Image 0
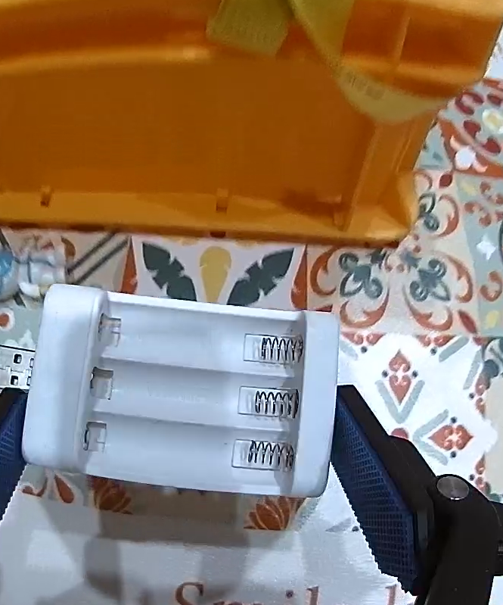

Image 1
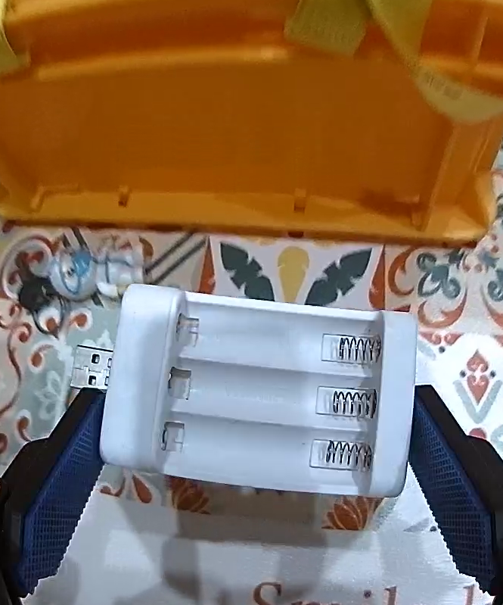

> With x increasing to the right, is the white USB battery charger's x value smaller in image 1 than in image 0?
no
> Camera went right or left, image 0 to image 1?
left
